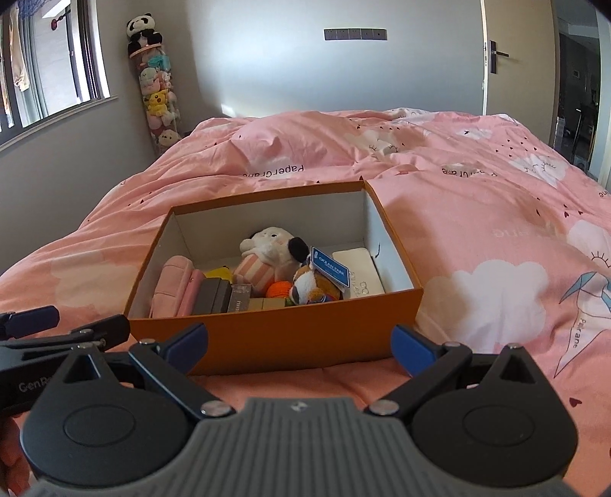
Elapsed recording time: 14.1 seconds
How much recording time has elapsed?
The elapsed recording time is 14.1 seconds.
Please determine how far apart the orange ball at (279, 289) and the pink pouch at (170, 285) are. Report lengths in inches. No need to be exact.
about 5 inches
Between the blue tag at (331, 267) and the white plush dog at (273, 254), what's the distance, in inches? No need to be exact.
about 3 inches
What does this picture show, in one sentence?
It shows a black gripper with blue tips in front of an open box of plush toys and small items on a pink bed.
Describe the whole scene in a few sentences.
An open box with an orange-brown outside and a pale inside sits on a bed with pink printed bedding, holding plush toys and assorted small items. Black gripper parts with blue tips are in the foreground. Behind the bed are a plain wall with a dark switch or socket panel, a window on the left and an open door on the right.
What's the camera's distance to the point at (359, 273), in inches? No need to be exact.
about 15 inches
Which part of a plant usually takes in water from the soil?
The roots
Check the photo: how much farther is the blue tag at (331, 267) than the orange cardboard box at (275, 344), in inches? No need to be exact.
about 3 inches
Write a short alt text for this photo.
An open box of soft toys and small objects on a bed, seen from behind a black gripper.
